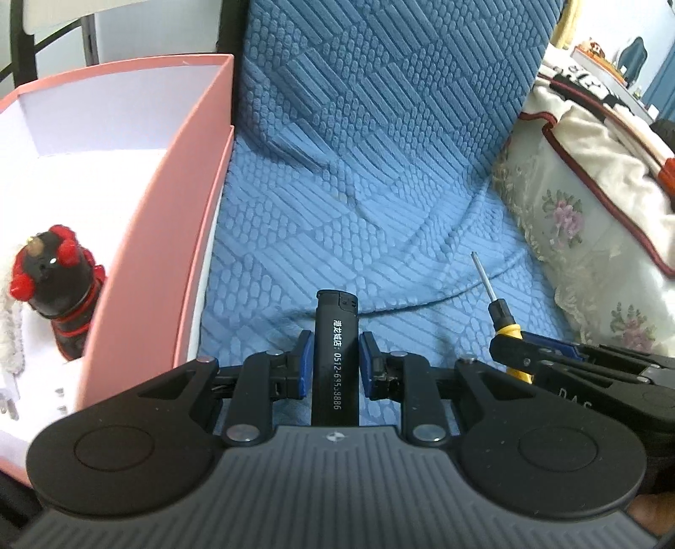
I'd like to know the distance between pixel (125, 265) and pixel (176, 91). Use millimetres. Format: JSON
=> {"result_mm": 264}
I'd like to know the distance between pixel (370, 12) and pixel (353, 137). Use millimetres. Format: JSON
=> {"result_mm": 155}
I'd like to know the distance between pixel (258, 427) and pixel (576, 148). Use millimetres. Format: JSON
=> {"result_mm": 437}
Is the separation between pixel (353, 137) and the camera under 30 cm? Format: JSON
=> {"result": false}
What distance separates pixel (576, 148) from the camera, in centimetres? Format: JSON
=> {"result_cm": 29.5}
